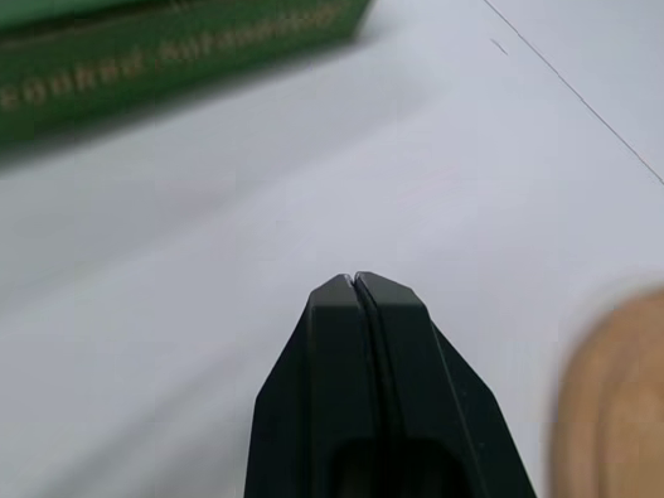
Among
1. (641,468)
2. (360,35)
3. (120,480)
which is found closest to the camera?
(120,480)

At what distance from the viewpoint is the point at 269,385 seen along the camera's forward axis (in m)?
0.069

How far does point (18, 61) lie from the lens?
0.422 ft

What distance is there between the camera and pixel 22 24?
12.2cm

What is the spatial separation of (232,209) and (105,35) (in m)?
0.069

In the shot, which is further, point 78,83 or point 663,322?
point 663,322

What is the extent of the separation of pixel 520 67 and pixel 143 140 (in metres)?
0.187

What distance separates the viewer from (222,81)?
0.626ft

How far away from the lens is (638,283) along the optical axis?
20.9 cm

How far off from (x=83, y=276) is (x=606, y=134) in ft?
0.788

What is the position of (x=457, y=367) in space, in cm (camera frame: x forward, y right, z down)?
(7.0, 1.8, 1.7)

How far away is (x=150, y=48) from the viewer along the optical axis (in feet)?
0.501

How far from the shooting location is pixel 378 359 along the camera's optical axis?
6.8cm

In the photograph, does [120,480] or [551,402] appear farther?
[551,402]

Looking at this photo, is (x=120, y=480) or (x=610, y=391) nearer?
(x=120, y=480)

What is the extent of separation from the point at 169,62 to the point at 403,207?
102 millimetres

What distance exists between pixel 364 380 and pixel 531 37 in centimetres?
26.4

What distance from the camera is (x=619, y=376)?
0.595ft

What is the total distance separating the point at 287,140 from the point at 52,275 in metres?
0.099

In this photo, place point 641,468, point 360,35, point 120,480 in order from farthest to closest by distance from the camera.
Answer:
point 360,35
point 641,468
point 120,480

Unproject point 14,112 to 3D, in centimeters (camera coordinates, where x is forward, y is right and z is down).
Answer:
(14.1, -9.4, -4.0)

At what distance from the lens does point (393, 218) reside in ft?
0.650

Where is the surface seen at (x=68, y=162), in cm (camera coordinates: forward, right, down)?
(16.3, -8.9, -2.9)
